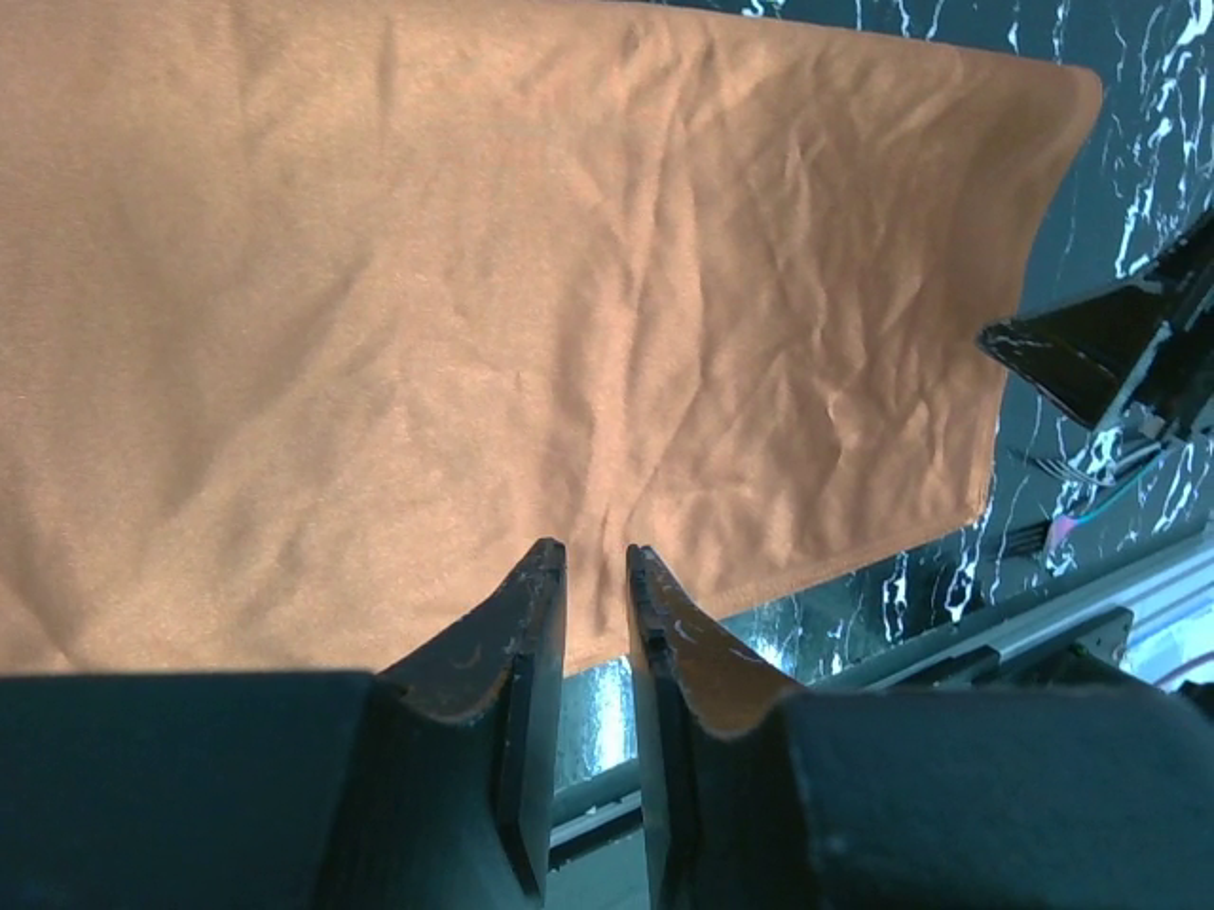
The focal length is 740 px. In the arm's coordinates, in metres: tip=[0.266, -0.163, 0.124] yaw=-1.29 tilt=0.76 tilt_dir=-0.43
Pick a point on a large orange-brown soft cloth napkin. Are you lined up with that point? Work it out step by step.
Large orange-brown soft cloth napkin: pixel (389, 292)
Going straight down, the gripper lands at: (420, 425)
Gap right in the image ≈ -0.007 m
Gap up in the image ≈ 0.043 m
Image right, in the arm's axes = (cos(yaw), sin(yaw)) = (cos(-1.29), sin(-1.29)) = (0.277, -0.961)
Image up, in the arm's axes = (-sin(yaw), cos(yaw)) = (0.961, 0.277)
Move = gap right * image right + gap up * image up = -0.007 * (0.277, -0.961) + 0.043 * (0.961, 0.277) = (0.039, 0.019) m
New position = tip + move = (0.266, -0.163) + (0.039, 0.019) = (0.305, -0.144) m
Distance to move = sqrt(0.039^2 + 0.019^2) = 0.043 m
Lined up (within 0.02 m)? 0.043 >= 0.02, so no
